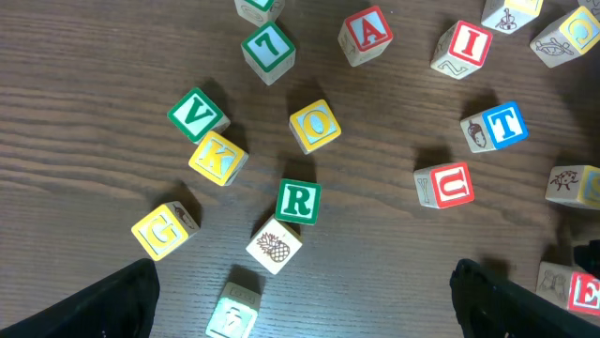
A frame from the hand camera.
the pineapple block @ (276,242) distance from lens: 8.6 inches
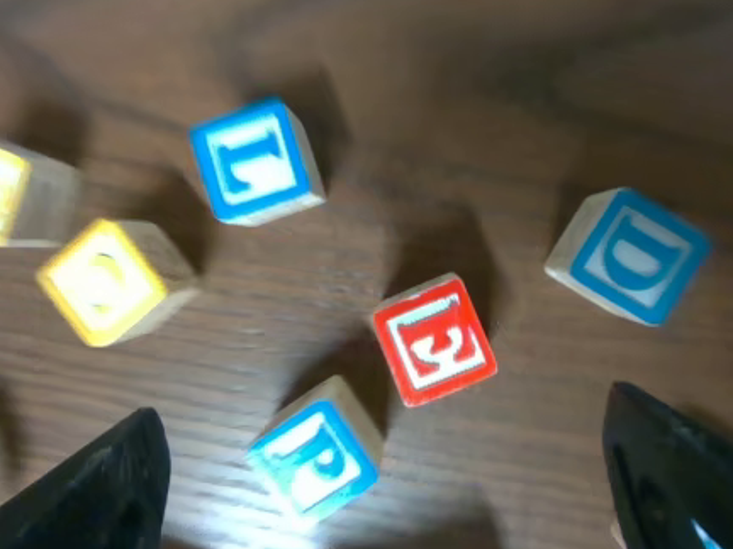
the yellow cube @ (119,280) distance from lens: 6.6 inches
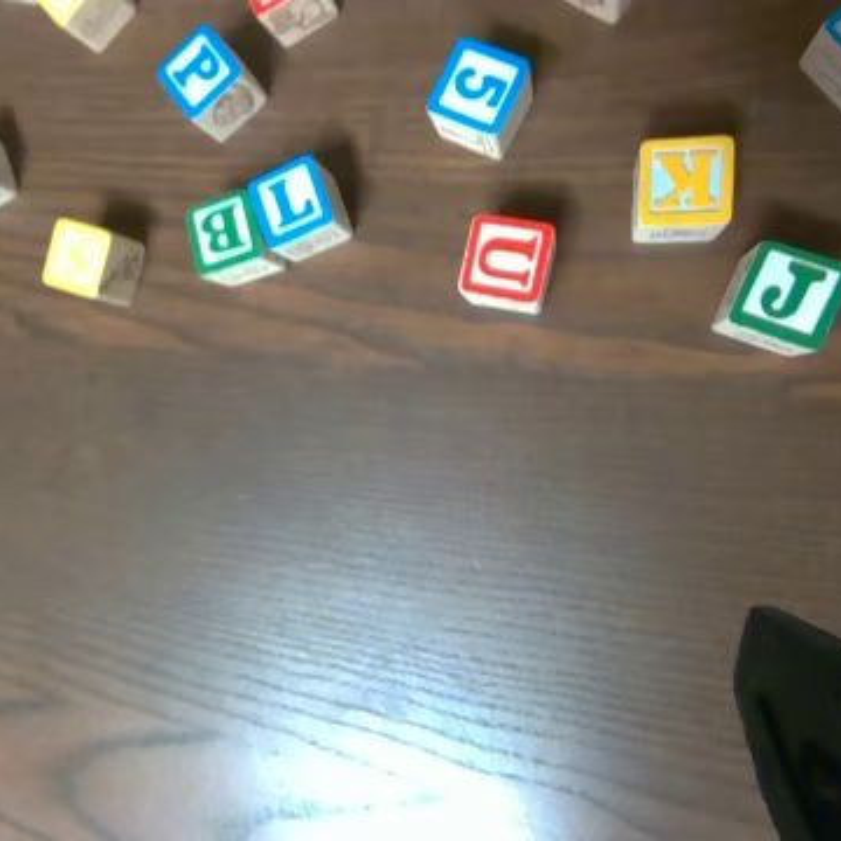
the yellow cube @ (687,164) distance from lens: 10.2 inches
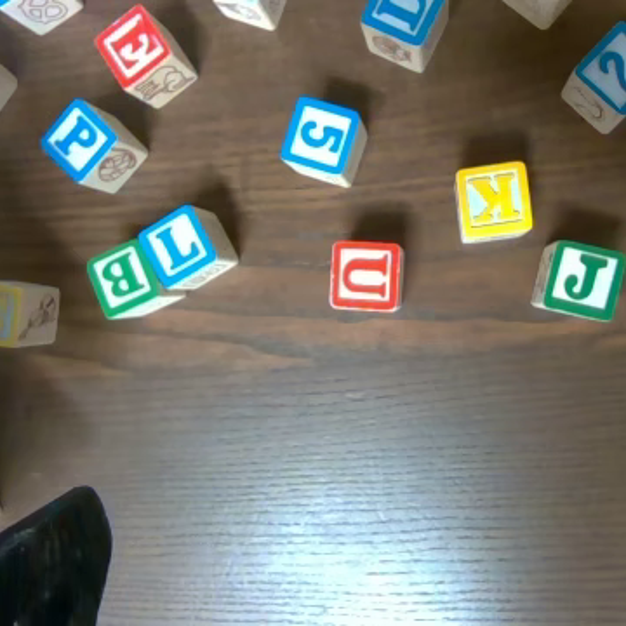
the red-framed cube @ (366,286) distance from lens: 9.9 inches
